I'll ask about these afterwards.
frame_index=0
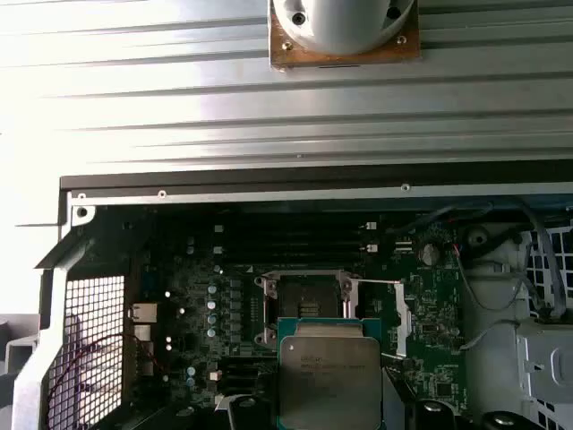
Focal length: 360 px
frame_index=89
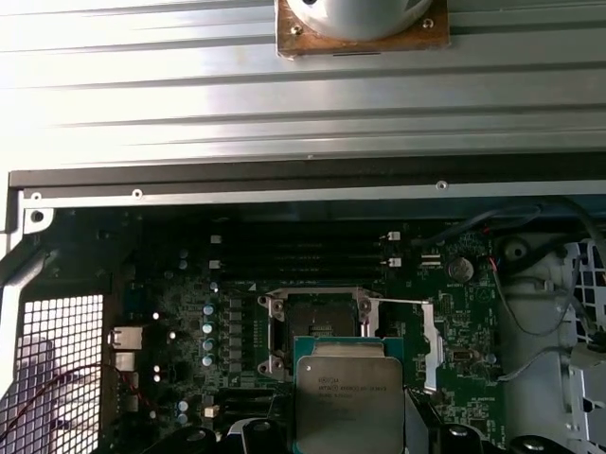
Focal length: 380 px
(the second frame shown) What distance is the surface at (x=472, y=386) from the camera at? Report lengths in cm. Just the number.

29.4

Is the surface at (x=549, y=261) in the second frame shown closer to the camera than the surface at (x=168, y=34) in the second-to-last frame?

yes

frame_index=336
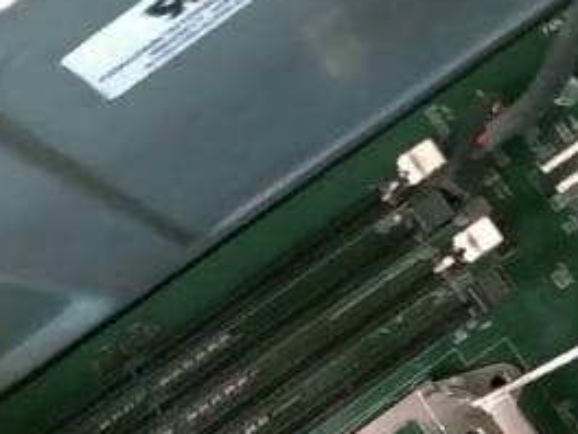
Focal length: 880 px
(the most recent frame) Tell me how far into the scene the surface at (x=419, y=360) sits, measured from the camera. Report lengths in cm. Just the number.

19.5

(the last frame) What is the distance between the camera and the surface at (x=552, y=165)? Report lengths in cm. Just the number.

20.0

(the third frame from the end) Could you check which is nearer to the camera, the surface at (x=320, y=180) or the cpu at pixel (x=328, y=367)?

cpu at pixel (x=328, y=367)

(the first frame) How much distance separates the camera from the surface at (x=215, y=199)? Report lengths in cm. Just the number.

20.2

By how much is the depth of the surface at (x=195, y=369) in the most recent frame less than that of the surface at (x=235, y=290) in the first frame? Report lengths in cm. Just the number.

14.3

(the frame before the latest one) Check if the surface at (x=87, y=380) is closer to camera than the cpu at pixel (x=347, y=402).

no

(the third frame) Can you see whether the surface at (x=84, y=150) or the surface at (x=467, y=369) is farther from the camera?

surface at (x=467, y=369)

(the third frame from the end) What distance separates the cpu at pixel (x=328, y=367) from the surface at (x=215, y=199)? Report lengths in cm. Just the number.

10.7

